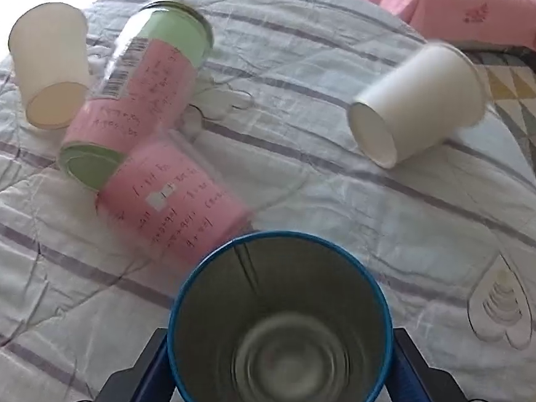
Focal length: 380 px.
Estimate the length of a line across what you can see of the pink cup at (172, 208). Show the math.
True size ≈ 5.2 cm
Edges: (140, 247), (204, 170)
Size in the image = √((204 - 140)² + (247 - 170)²) = 100 px
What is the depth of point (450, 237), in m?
0.246
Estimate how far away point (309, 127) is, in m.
0.270
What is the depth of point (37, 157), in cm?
24.1
